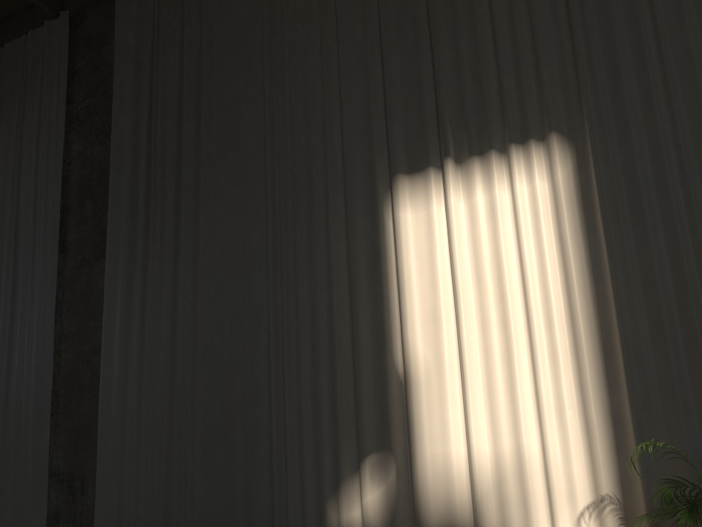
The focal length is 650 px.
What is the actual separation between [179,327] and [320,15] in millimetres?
4089

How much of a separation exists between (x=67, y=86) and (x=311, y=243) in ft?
18.2

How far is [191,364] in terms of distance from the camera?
7.52 m

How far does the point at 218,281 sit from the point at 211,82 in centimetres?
272

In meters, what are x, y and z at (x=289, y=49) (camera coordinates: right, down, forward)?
(-0.74, -2.55, 8.27)

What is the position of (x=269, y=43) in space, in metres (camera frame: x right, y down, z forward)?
(-1.00, -2.66, 8.43)

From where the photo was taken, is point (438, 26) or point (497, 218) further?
point (438, 26)

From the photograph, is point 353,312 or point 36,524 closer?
point 353,312

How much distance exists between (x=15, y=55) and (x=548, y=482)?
409 inches

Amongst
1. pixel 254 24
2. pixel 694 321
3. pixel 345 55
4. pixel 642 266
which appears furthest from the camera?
pixel 254 24

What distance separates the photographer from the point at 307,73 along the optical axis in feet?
26.4

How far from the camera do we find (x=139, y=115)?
9262 millimetres

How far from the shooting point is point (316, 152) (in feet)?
25.1

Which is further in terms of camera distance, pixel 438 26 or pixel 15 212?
pixel 15 212

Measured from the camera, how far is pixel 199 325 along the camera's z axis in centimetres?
773

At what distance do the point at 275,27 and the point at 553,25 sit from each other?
3397mm

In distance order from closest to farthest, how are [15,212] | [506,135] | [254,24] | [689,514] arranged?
[689,514]
[506,135]
[254,24]
[15,212]

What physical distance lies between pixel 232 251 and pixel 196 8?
3603 millimetres

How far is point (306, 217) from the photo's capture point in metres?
7.48

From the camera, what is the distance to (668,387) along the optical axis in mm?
5289

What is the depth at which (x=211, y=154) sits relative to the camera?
8412 millimetres

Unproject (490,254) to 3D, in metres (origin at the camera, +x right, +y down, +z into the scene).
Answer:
(1.34, -0.08, 6.36)

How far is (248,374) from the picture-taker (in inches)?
282
